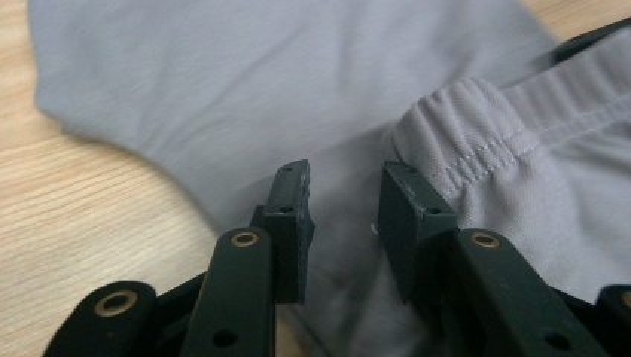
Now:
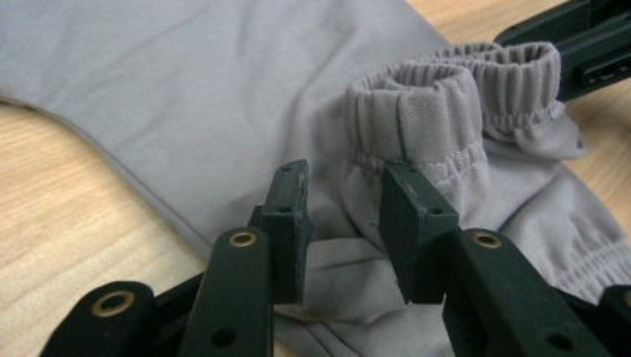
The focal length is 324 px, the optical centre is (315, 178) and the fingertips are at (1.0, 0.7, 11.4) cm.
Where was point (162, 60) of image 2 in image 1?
[262, 97]
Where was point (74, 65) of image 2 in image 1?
[172, 106]
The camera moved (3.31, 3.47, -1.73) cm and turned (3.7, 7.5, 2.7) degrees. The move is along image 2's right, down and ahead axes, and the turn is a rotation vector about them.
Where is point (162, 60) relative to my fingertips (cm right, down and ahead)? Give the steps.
In image 1: (262, 97)
Lens distortion: small
Corrected for the turn = (262, 97) rotated by (-3.7, -7.5, -2.7) degrees = (215, 120)
Shift in y = 120 - 60 = 60 px
Pixels from centre = 120 - 178 = -58 px
Depth = (focal length · move down - pixels from centre · move ahead) / shift = (324 · 3.47 - (-58) · (-1.73)) / 60 = (1124.28 - 100.34) / 60 = 1023.94 / 60 = 17.1 cm
Right of the camera = (x - centre x) · depth / focal length = (162 - 315) · 17.1 / 324 = -8.1 cm
Down from the camera = (y - centre y) · depth / focal length = (60 - 178) · 17.1 / 324 = -6.2 cm
From the fingertips = (right, down, depth) - fingertips = (-8.1, -6.2, 17.1) - (1.0, 0.7, 11.4) = (-9.1, -6.9, 5.7) cm
If I closed now, would that point be between the fingertips? no
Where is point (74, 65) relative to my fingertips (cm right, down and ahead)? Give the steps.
In image 1: (172, 106)
Lens distortion: small
Corrected for the turn = (172, 106) rotated by (-3.7, -7.5, -2.7) degrees = (117, 132)
Shift in y = 132 - 65 = 67 px
Pixels from centre = 132 - 178 = -46 px
Depth = (focal length · move down - pixels from centre · move ahead) / shift = (324 · 3.47 - (-46) · (-1.73)) / 67 = (1124.28 - 79.58) / 67 = 1044.7 / 67 = 15.6 cm
Right of the camera ≈ -11.8 cm
Down from the camera ≈ -5.5 cm
From the fingertips = (right, down, depth) - fingertips = (-11.8, -5.5, 15.6) - (1.0, 0.7, 11.4) = (-12.8, -6.2, 4.2) cm
If I closed now, would that point be between the fingertips? no
